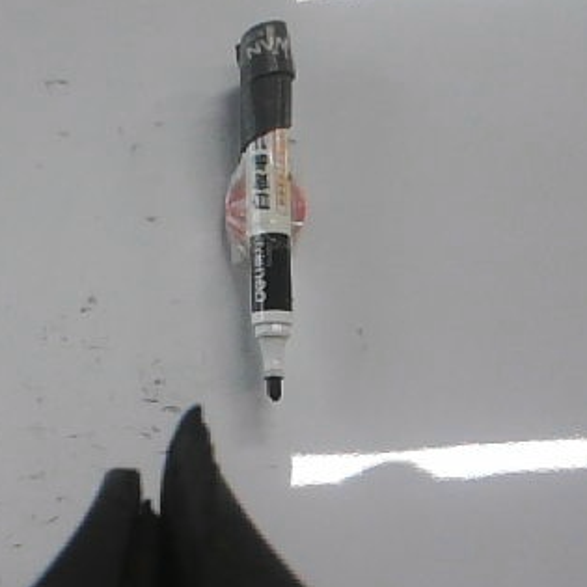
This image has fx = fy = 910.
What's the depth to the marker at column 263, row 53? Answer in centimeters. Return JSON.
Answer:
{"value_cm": 33.7}
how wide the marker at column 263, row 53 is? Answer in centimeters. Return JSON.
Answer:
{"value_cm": 1.6}
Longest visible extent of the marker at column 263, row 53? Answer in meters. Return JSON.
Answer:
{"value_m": 0.139}
